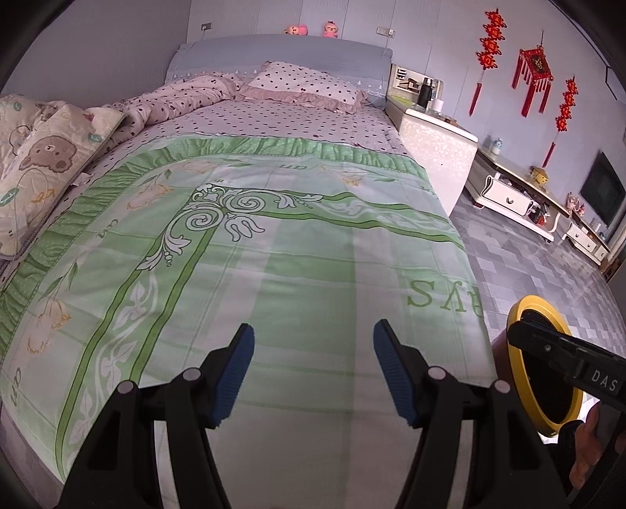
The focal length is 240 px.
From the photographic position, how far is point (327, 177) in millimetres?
526

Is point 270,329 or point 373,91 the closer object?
point 270,329

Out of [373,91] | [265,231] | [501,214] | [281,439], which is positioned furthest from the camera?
[501,214]

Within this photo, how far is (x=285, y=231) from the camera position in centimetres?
38.3

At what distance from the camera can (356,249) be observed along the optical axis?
1.204 feet

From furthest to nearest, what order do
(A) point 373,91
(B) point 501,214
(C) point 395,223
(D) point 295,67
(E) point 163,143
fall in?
(B) point 501,214
(A) point 373,91
(D) point 295,67
(E) point 163,143
(C) point 395,223

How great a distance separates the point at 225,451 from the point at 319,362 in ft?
0.444

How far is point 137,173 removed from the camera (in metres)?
0.488

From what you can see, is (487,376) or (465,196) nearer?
(487,376)

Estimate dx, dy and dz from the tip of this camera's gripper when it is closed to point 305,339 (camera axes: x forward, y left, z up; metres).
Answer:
(0.126, 0.008, -0.045)

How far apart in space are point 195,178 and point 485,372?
65.9 cm

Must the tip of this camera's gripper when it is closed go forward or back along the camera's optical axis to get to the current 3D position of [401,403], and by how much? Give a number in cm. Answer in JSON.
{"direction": "back", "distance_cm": 5.7}

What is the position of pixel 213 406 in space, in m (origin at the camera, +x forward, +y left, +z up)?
(0.062, 0.031, -0.044)

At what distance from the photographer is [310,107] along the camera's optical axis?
50.90 inches

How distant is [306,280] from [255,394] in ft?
0.524

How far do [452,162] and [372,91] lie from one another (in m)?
0.911

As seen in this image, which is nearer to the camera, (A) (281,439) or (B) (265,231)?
(A) (281,439)

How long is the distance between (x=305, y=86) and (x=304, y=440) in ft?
5.512

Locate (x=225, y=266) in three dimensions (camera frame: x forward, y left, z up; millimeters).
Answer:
(318, 121, 1)

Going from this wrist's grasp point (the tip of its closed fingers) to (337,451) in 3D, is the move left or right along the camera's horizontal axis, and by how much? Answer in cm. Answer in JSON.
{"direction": "right", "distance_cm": 2.3}

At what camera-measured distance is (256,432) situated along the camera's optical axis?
180 mm

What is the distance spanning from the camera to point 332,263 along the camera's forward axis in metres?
0.343

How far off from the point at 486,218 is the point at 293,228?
1.941 meters

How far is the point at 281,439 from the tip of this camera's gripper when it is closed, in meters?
0.136

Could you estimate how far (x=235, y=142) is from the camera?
666 mm

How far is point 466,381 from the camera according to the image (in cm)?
22.5

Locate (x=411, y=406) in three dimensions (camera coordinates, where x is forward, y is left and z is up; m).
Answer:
(0.065, -0.032, -0.046)
